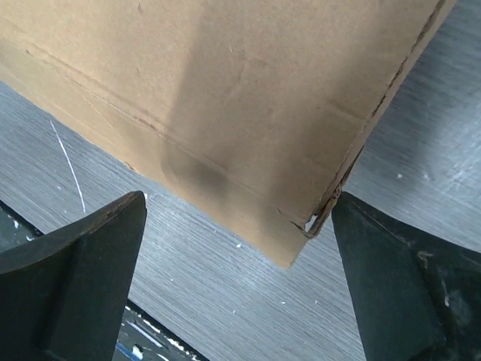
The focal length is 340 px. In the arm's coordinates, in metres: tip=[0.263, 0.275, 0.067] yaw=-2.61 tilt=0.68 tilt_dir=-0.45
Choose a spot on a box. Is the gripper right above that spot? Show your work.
Box: at (210, 72)
Spot straight below the gripper: (235, 196)
Error right in the picture ≈ -0.004 m
Error up in the picture ≈ 0.053 m
Picture right, in the arm's axes = (cos(yaw), sin(yaw)) = (cos(-2.61), sin(-2.61)) = (-0.862, -0.507)
Picture up, in the arm's axes = (-sin(yaw), cos(yaw)) = (0.507, -0.862)
Move = error right · picture right + error up · picture up = -0.004 · (-0.862, -0.507) + 0.053 · (0.507, -0.862) = (0.030, -0.044) m
Target = tip + move = (0.263, 0.275) + (0.030, -0.044) = (0.293, 0.231) m
Length of the move = √(0.030² + (-0.044)²) = 0.053 m
Lined up (within 0.02 m)? 0.053 ≥ 0.02, so no
